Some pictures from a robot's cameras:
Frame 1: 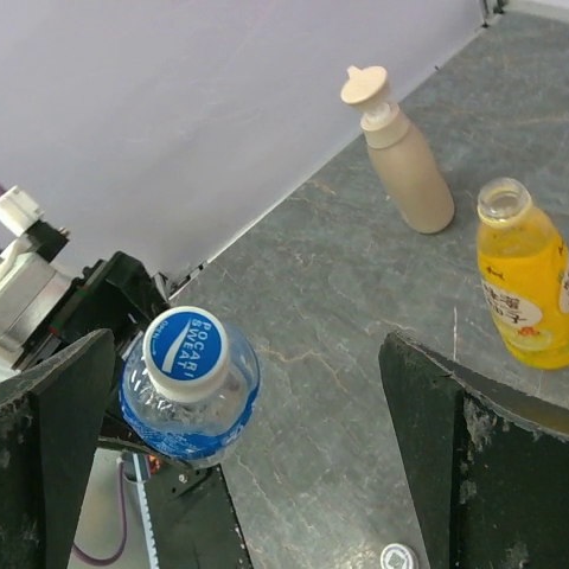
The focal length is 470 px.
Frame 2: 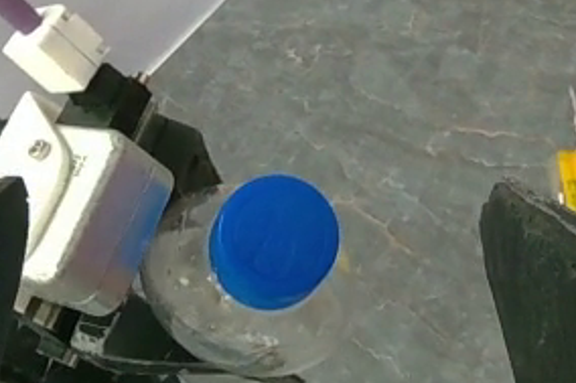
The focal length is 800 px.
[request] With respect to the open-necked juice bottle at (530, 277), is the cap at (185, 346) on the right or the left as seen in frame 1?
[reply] left
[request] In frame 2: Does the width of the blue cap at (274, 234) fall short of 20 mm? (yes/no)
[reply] no
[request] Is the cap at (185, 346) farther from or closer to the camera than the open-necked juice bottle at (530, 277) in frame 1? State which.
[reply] closer
